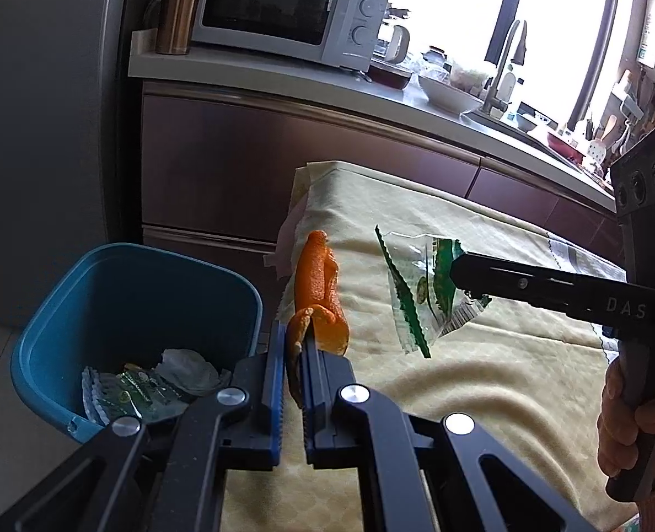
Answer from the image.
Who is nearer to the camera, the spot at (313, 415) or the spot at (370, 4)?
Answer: spot at (313, 415)
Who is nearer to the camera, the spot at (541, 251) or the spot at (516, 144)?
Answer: spot at (541, 251)
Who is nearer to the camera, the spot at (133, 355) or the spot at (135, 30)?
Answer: spot at (133, 355)
